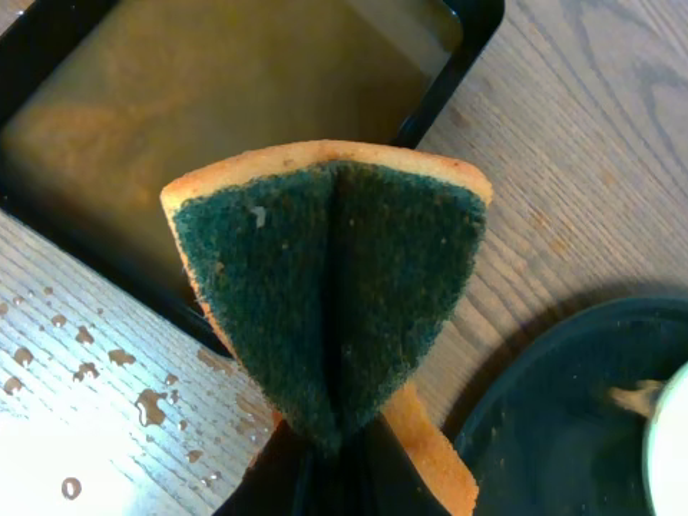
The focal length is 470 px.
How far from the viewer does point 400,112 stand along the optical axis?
297 mm

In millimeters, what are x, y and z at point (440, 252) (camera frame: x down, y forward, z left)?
(-1, 72, -15)

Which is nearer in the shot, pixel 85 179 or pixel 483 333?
pixel 85 179

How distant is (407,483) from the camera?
2.43 inches

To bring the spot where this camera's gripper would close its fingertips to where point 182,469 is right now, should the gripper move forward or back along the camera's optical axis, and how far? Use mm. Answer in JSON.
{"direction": "forward", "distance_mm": 158}

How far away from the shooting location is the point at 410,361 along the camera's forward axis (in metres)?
0.076

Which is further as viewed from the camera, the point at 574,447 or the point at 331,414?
the point at 574,447

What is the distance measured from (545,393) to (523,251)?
0.096 meters

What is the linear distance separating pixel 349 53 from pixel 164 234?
0.519 ft

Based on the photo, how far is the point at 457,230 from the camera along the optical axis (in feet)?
0.234

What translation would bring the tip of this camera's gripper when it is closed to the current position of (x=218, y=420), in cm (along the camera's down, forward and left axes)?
(5.8, 16.5, 6.7)

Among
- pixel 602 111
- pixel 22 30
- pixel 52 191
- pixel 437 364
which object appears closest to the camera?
pixel 22 30

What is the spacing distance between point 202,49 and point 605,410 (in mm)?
354

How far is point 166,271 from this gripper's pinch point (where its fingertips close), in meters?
0.187

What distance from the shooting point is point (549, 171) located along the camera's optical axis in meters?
0.331

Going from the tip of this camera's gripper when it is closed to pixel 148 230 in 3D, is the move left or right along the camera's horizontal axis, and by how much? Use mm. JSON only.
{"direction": "left", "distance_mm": 104}

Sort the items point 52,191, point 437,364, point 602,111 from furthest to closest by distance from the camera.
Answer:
point 602,111, point 437,364, point 52,191

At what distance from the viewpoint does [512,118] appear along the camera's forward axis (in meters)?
0.325

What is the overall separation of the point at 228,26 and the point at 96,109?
0.294 ft

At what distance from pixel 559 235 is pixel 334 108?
0.591 feet

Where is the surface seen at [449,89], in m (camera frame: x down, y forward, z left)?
(-0.101, 0.281, -0.063)

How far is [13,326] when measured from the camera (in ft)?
0.769

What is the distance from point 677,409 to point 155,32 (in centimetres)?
42.0

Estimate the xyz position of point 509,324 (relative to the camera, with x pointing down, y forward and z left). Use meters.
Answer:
(0.045, 0.315, -0.111)

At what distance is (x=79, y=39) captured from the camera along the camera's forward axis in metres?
0.247

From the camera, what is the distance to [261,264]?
6.9 centimetres
